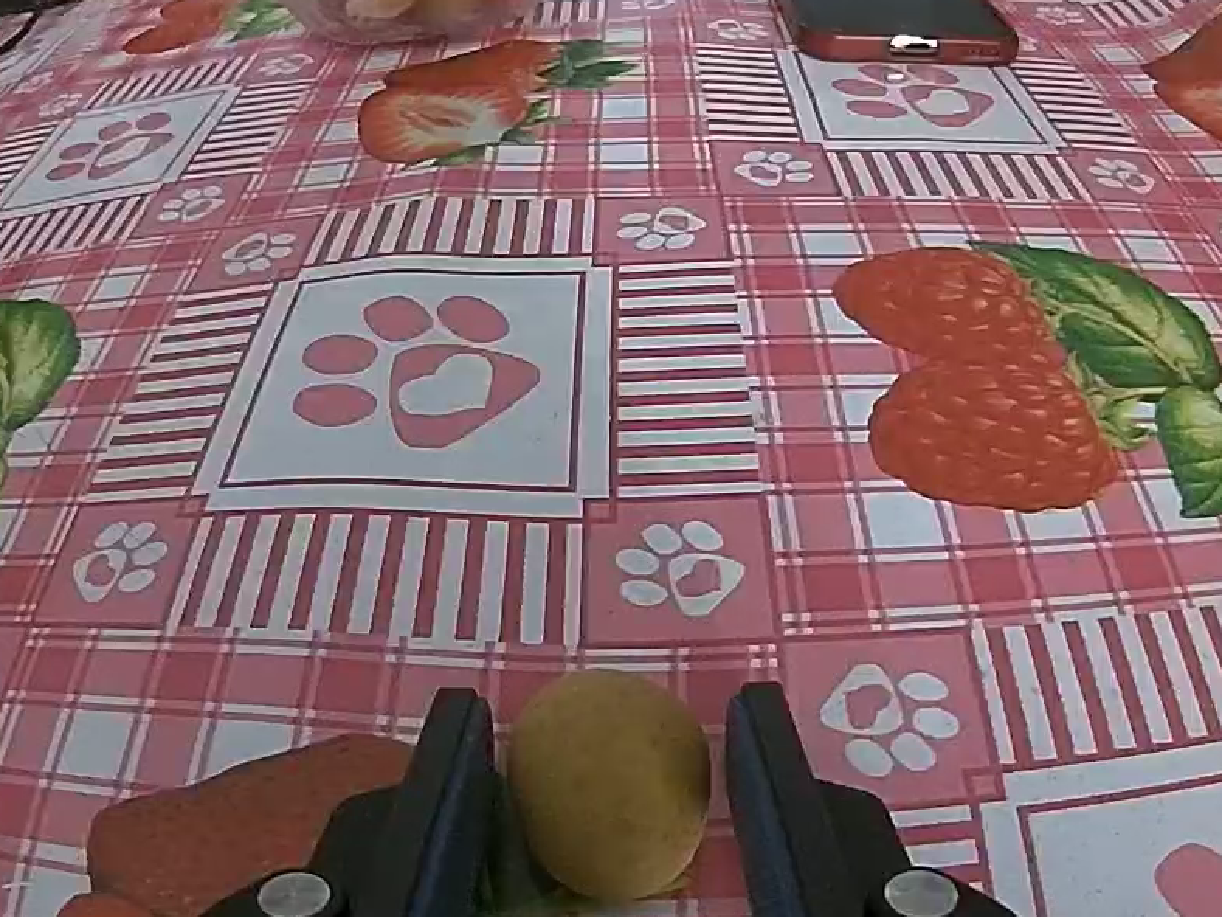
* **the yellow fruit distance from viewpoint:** 10.5 centimetres
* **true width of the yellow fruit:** 2.5 centimetres
